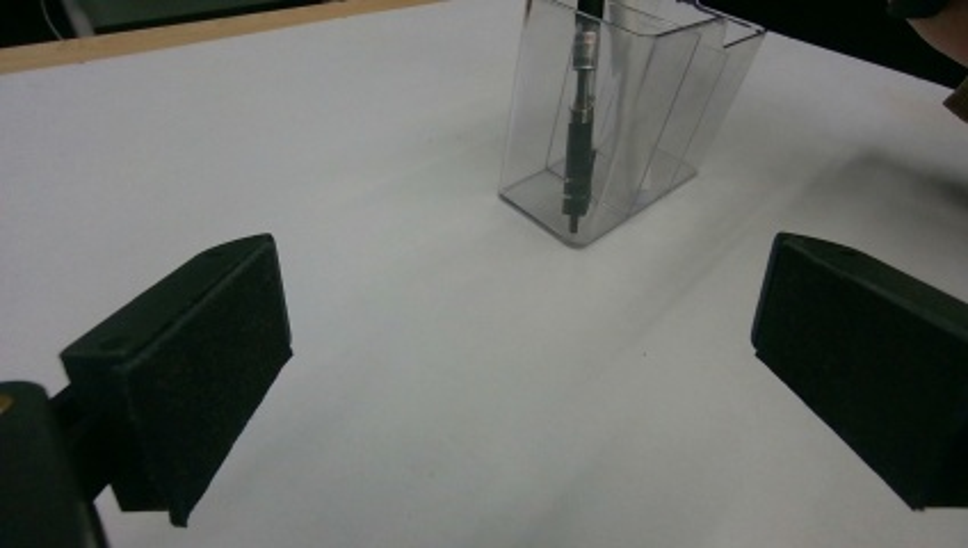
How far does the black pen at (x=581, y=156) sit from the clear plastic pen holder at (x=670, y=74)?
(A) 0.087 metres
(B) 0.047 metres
(B)
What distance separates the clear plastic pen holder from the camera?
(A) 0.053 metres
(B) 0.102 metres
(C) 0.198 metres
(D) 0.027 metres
(C)
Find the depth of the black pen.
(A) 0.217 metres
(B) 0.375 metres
(A)
